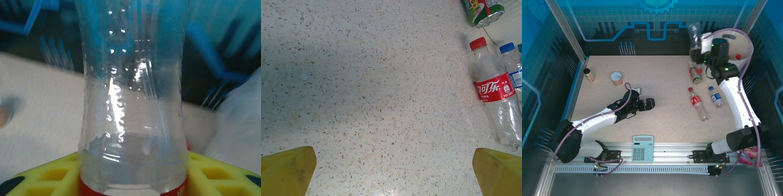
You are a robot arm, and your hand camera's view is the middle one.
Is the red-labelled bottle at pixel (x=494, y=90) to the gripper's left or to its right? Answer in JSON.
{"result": "right"}
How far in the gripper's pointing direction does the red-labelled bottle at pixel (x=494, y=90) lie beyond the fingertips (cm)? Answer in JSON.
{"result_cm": 21.6}
